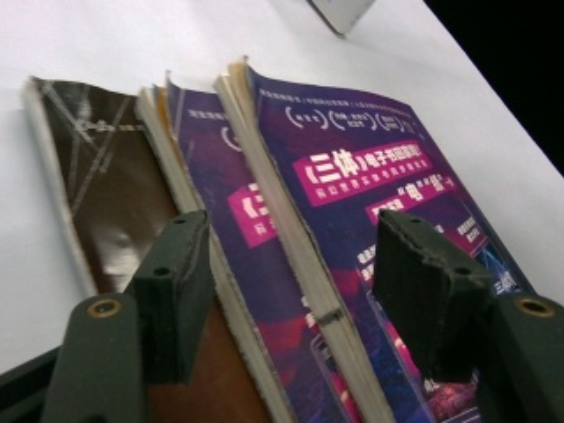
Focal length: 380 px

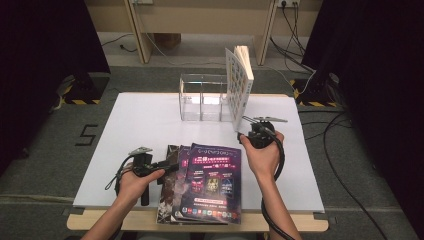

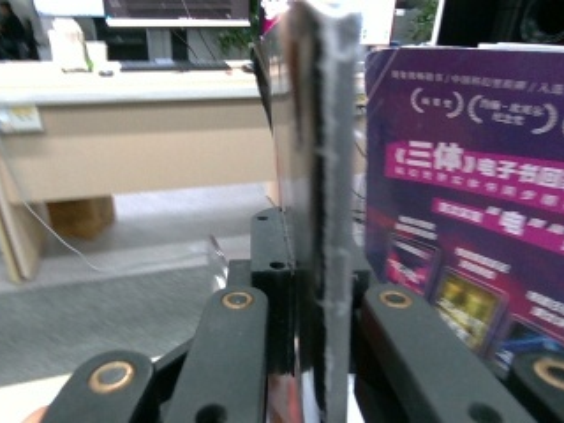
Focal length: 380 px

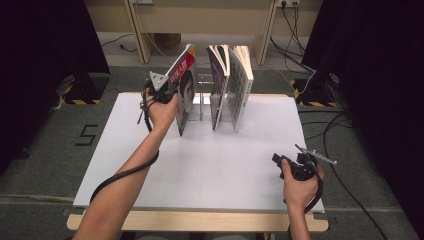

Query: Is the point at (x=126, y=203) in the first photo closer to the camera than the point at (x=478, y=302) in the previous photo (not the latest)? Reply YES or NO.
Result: YES
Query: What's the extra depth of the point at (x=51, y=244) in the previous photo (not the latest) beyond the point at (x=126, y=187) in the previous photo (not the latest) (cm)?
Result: 25.6
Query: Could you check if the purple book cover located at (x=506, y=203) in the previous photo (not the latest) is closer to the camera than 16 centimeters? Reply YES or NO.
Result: NO
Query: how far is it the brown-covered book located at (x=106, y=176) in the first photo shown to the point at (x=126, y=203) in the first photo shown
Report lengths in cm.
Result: 1.3
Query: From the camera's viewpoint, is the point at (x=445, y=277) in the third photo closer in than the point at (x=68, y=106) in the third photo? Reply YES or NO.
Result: YES
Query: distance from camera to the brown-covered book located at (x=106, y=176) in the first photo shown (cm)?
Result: 14.5
